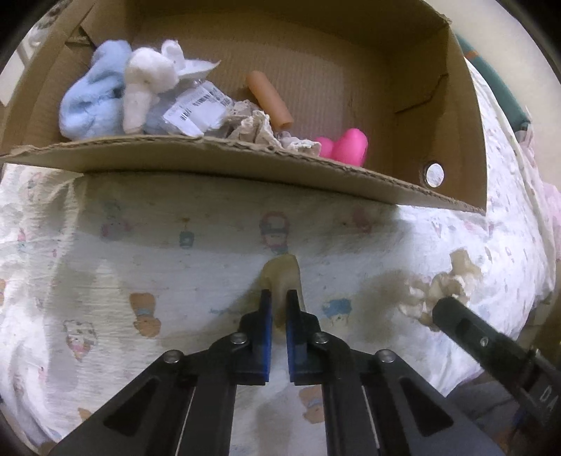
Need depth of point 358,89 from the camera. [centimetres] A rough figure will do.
16
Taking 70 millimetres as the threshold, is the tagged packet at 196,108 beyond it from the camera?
Yes
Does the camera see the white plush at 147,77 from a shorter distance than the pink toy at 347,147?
Yes
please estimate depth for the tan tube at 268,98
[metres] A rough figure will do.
0.13
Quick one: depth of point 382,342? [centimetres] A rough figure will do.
13
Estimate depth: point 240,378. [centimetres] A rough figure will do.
7
